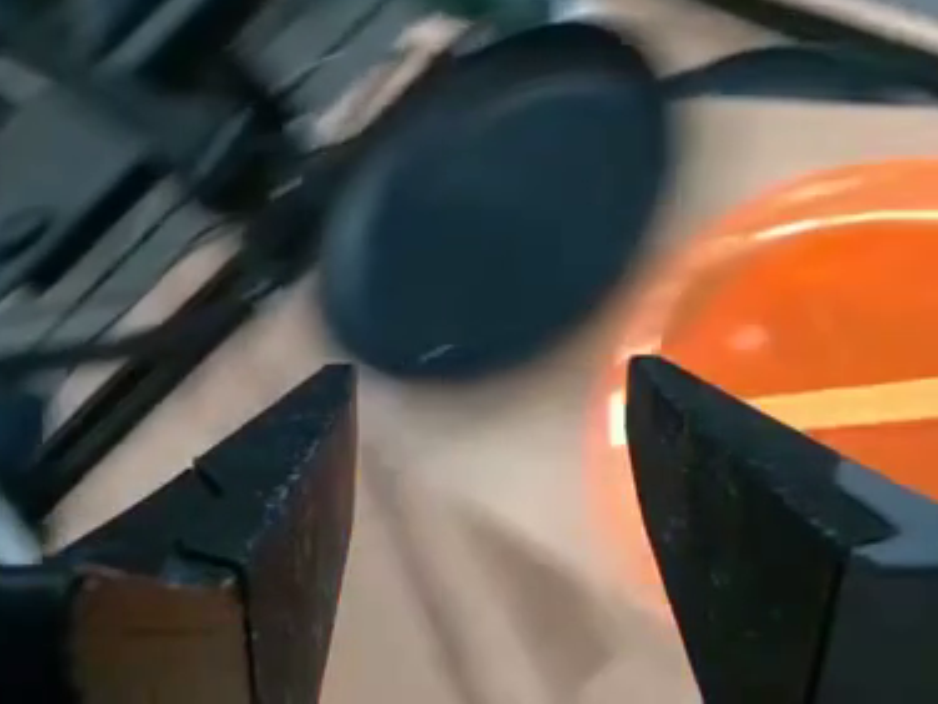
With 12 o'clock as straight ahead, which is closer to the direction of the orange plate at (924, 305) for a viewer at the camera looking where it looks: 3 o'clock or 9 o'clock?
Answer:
3 o'clock
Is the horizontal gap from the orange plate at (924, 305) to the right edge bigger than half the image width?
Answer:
no
